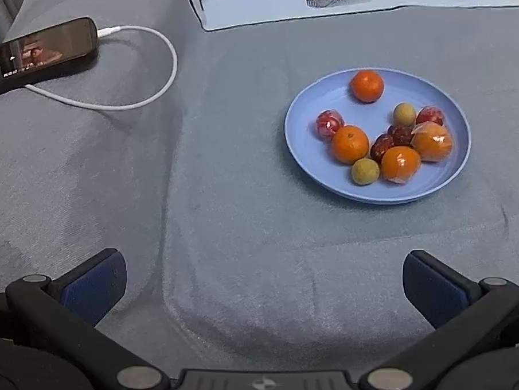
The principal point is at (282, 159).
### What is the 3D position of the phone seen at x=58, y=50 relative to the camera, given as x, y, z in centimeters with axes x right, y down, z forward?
(-18.3, -8.6, 33.4)

